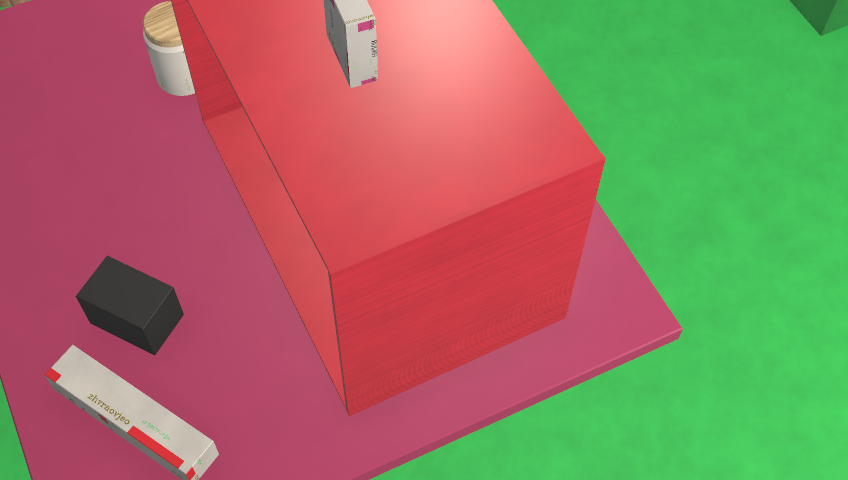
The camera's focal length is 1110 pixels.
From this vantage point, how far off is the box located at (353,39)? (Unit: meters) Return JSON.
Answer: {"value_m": 1.02}
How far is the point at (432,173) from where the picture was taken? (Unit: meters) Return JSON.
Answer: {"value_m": 1.03}
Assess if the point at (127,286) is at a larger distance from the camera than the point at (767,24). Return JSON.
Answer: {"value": false}
